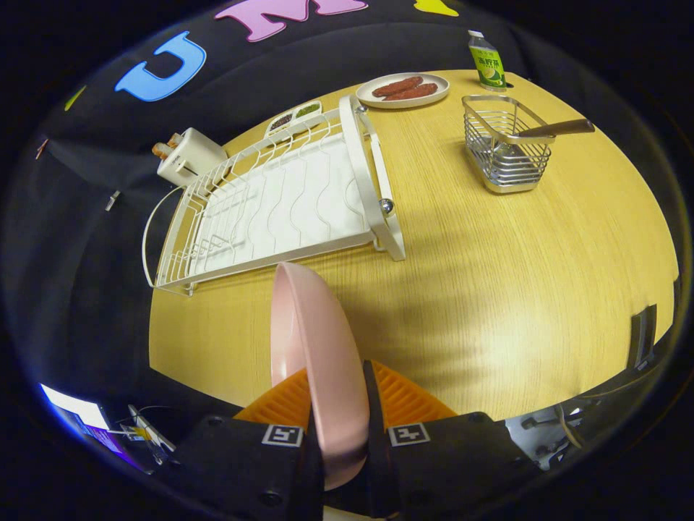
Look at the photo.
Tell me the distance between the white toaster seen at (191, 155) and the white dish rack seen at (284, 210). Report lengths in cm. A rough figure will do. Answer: 30 centimetres.
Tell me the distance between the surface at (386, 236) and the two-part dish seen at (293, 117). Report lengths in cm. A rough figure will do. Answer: 49 centimetres.
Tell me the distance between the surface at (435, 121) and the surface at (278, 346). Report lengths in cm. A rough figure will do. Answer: 44 centimetres.
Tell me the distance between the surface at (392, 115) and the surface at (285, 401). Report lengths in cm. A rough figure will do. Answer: 48 centimetres.
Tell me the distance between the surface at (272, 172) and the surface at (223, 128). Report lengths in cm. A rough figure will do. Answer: 47 centimetres.
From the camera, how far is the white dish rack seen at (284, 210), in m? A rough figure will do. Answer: 0.34 metres.
